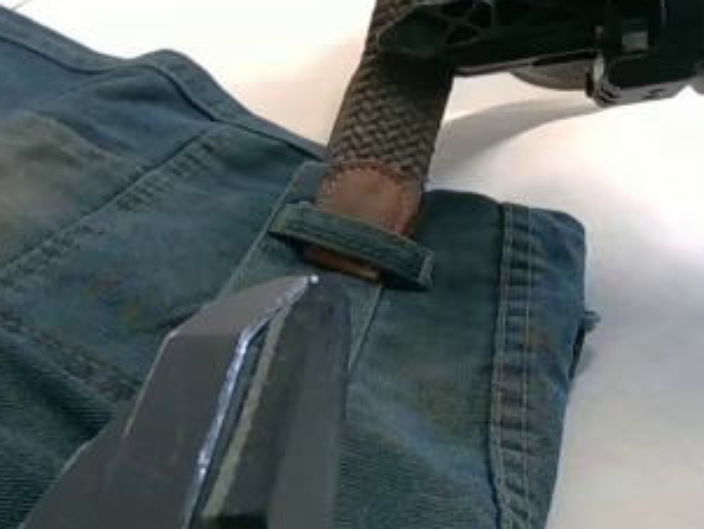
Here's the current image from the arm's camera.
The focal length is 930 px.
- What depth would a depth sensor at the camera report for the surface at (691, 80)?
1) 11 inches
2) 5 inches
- 1
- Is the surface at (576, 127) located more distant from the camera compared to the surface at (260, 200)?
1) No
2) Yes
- 2
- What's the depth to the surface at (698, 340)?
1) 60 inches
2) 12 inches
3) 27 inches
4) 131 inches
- 2
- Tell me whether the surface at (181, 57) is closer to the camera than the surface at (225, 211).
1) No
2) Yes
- 1
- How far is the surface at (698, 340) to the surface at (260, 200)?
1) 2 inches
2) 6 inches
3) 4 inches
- 2
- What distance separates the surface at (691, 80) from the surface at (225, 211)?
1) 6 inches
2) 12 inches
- 1
